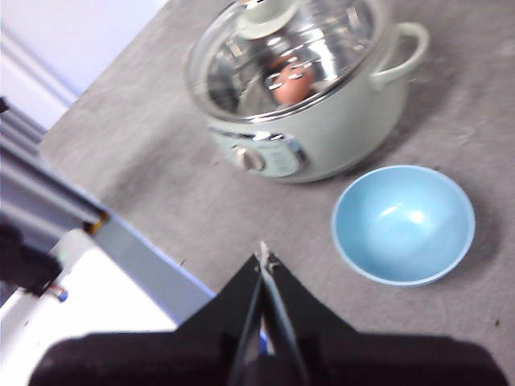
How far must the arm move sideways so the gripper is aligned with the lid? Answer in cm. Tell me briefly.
0.8 cm to the right, roughly.
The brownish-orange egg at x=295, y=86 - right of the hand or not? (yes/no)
Yes.
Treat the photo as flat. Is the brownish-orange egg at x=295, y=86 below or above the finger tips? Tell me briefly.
In the photo, the brownish-orange egg at x=295, y=86 is above the finger tips.
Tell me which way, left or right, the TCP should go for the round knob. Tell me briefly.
Easy: left.
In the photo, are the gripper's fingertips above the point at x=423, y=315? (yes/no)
Yes.
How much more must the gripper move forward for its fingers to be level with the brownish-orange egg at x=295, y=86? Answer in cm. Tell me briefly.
34.0 cm along the approach axis.
